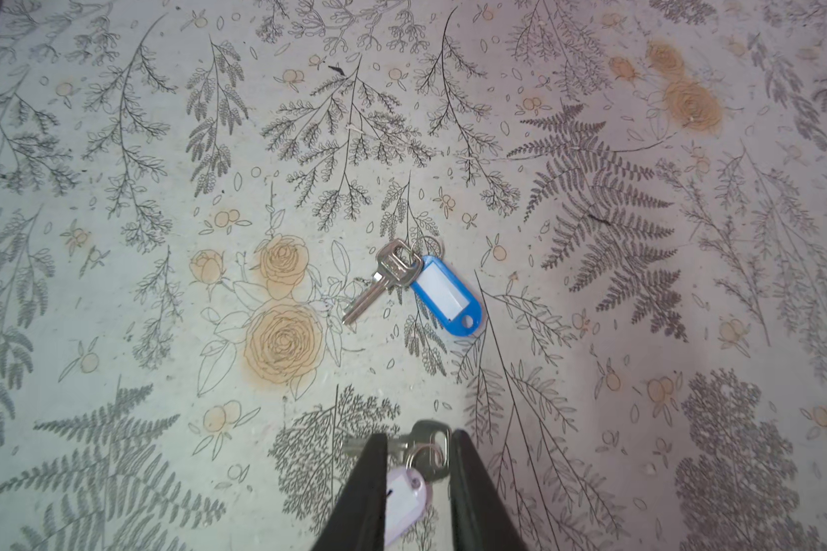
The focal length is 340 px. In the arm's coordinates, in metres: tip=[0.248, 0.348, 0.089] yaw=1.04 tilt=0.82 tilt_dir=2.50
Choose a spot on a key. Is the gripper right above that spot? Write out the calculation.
Key: at (395, 272)
Spot straight below the gripper: (396, 427)
Gap right in the image ≈ -0.001 m
Gap up in the image ≈ 0.073 m
Image right, in the arm's axes = (cos(yaw), sin(yaw)) = (cos(1.04), sin(1.04)) = (0.506, 0.862)
Image up, in the arm's axes = (-sin(yaw), cos(yaw)) = (-0.862, 0.506)
Move = gap right × image right + gap up × image up = -0.001 × (0.506, 0.862) + 0.073 × (-0.862, 0.506) = (-0.063, 0.036) m
Goal = tip + move = (0.248, 0.348) + (-0.063, 0.036) = (0.185, 0.384) m
Length of the move = √((-0.063)² + 0.036²) = 0.073 m
Lined up (within 0.02 m)? 0.073 ≥ 0.02, so no
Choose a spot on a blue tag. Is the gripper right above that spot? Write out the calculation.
Blue tag: at (442, 291)
Spot straight below the gripper: (396, 427)
Gap right in the image ≈ 0.024 m
Gap up in the image ≈ 0.064 m
Image right, in the arm's axes = (cos(yaw), sin(yaw)) = (cos(1.04), sin(1.04)) = (0.506, 0.862)
Image up, in the arm's axes = (-sin(yaw), cos(yaw)) = (-0.862, 0.506)
Move = gap right × image right + gap up × image up = 0.024 × (0.506, 0.862) + 0.064 × (-0.862, 0.506) = (-0.043, 0.053) m
Goal = tip + move = (0.248, 0.348) + (-0.043, 0.053) = (0.205, 0.401) m
Length of the move = √((-0.043)² + 0.053²) = 0.068 m
Lined up (within 0.02 m)? 0.068 ≥ 0.02, so no
